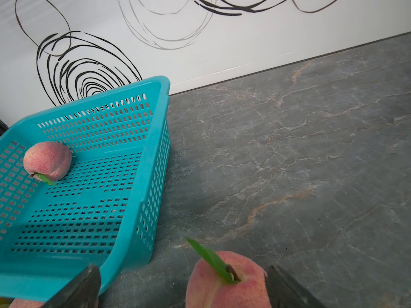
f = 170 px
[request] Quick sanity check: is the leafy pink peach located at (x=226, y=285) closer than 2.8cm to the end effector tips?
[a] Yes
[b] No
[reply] [b] No
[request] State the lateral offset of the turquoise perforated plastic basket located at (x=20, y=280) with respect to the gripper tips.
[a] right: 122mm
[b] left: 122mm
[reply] [b] left: 122mm
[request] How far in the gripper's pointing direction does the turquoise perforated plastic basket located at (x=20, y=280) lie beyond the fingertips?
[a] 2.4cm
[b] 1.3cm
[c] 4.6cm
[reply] [b] 1.3cm
